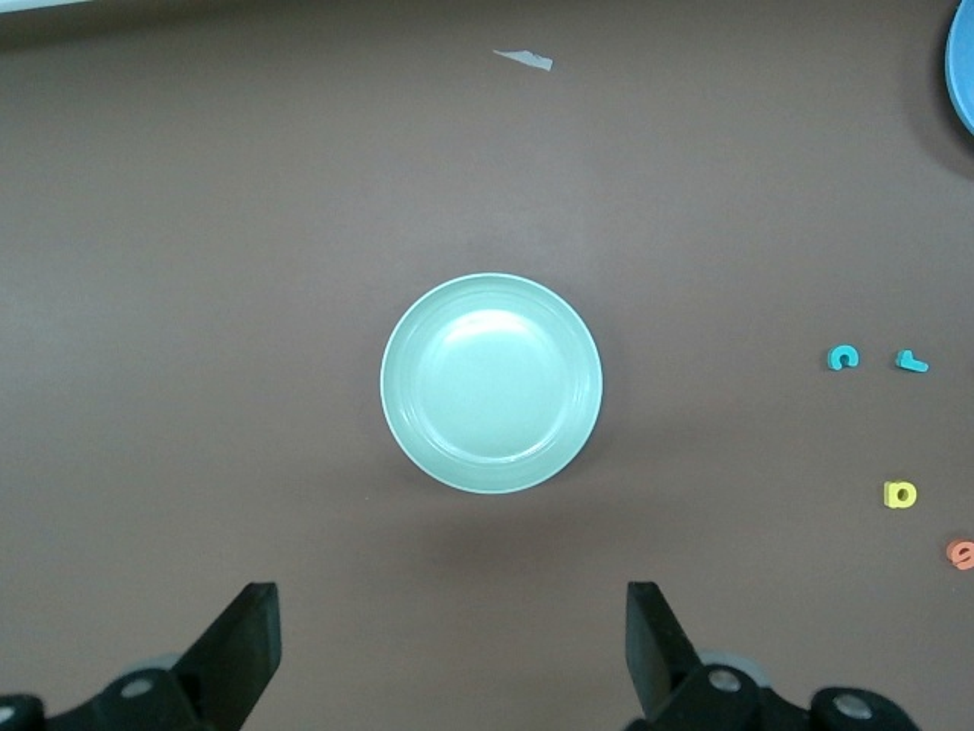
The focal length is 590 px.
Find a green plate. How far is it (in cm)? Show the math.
Position in the image: (492, 369)
Opposite edges: (381, 383), (601, 383)
Apparent span = 601 - 381 = 220 px
True span ~ 19.8 cm
Depth = focal length * true span / apparent span = 590 * 19.8 / 220 = 53.1 cm
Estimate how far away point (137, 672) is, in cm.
10.6
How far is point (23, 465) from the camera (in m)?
0.575
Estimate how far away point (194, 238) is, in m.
0.553
